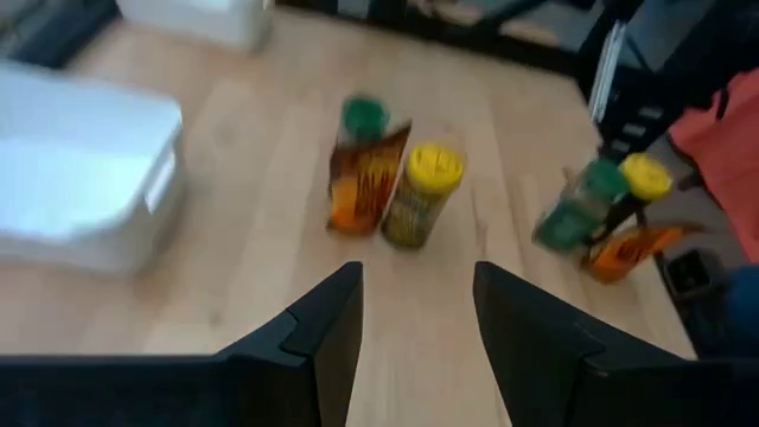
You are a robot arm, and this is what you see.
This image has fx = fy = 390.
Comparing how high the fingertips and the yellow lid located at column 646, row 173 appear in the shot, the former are lower.
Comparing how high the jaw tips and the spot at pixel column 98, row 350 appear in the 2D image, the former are higher.
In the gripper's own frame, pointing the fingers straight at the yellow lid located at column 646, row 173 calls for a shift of 10.0 inches right and 1.3 inches down.
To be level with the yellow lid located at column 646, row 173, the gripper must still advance 11.0 inches.
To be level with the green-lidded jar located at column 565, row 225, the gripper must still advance 11.0 inches.
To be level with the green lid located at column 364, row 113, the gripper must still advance 9.9 inches.
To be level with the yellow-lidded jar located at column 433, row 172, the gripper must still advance 8.2 inches.
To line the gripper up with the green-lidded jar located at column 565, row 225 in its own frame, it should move 7.1 inches right and 3.6 inches down.
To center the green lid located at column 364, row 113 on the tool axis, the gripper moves 1.1 inches left and 1.0 inches up.
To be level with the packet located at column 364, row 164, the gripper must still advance 8.5 inches.
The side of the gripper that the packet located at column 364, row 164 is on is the left.
